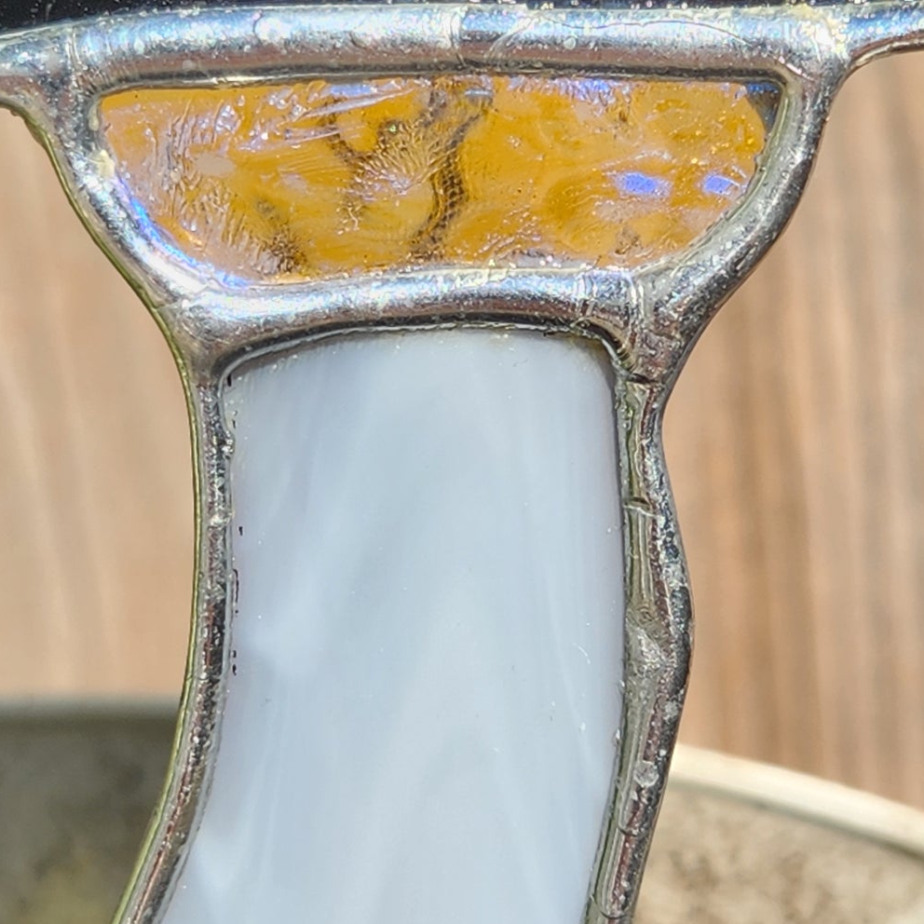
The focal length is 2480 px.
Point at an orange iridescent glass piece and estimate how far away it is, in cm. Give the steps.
Location: (432, 170)
Opposite edges: (120, 176), (760, 155)
Span in pixels = sqrt((760 - 120)^2 + (176 - 155)^2) = 640 px
Real span: about 3.1 cm
Distance = focal length * real span / span in pixels = 2480 * 3.1 / 640 = 12.0 cm
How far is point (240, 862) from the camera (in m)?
0.12
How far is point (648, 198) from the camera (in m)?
0.12
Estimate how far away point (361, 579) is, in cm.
12.5
